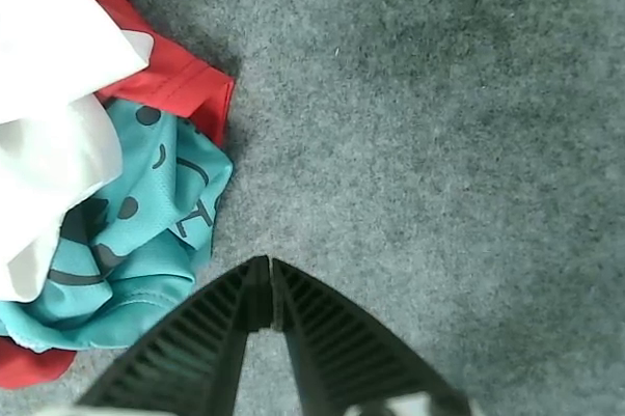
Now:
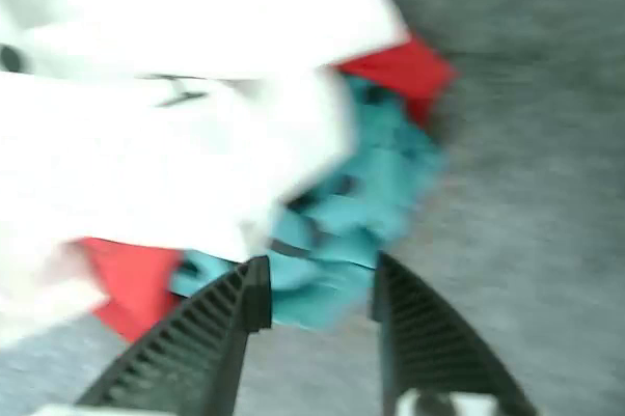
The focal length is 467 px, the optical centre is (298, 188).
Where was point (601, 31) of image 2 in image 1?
[368, 23]
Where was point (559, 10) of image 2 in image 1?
[327, 7]
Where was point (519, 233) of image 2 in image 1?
[328, 218]
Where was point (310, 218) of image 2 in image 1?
[100, 243]
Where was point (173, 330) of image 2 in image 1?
on the gripper
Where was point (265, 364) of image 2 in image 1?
hidden
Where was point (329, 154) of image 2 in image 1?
[87, 185]
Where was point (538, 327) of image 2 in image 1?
[358, 299]
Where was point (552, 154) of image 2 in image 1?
[344, 142]
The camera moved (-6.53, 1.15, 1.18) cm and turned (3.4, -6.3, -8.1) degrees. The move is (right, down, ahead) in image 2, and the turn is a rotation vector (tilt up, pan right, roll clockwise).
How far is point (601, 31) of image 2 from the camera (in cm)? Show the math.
In image 1: (368, 23)
Lens distortion: small
With the camera's turn undone = (368, 23) rotated by (-3.4, 6.3, 8.1) degrees = (441, 65)
Disparity in x = 441 - 601 = -160 px
Pixels from centre = 441 - 298 = 143 px
Depth = (focal length * move right - pixels from centre * move ahead) / disparity = (467 * (-6.53) - 143 * 1.18) / (-160) = (-3049.51 - 168.74) / (-160) = -3218.25 / (-160) = 20.1 cm
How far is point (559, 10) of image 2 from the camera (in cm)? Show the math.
In image 1: (327, 7)
Lens distortion: small
With the camera's turn undone = (327, 7) rotated by (-3.4, 6.3, 8.1) degrees = (401, 45)
Disparity in x = 401 - 559 = -158 px
Pixels from centre = 401 - 298 = 103 px
Depth = (focal length * move right - pixels from centre * move ahead) / disparity = (467 * (-6.53) - 103 * 1.18) / (-158) = (-3049.51 - 121.54) / (-158) = -3171.05 / (-158) = 20.1 cm
